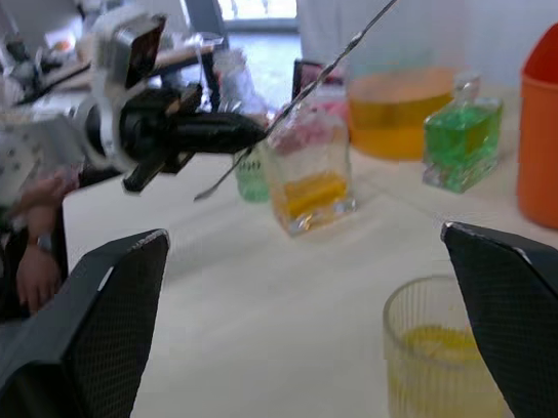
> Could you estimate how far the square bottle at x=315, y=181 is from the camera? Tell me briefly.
Around 45.9 cm.
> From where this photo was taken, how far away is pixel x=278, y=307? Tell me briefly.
I'd say 37.7 cm.
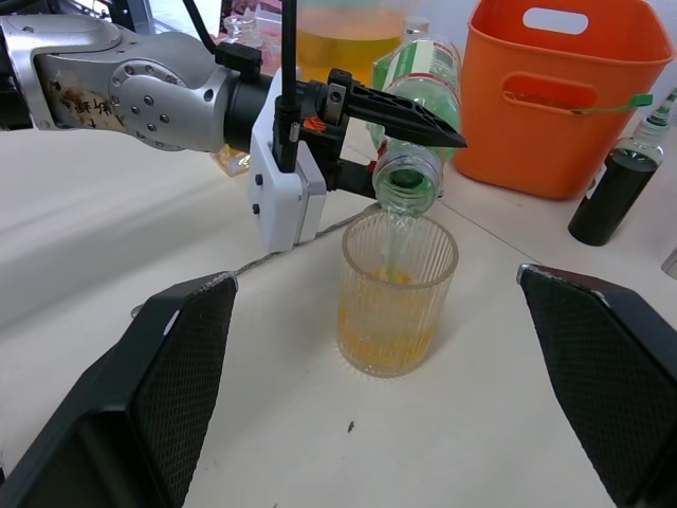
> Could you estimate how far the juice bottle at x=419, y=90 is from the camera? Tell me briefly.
Around 27.1 cm.
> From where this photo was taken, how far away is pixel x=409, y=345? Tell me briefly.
I'd say 26.3 cm.
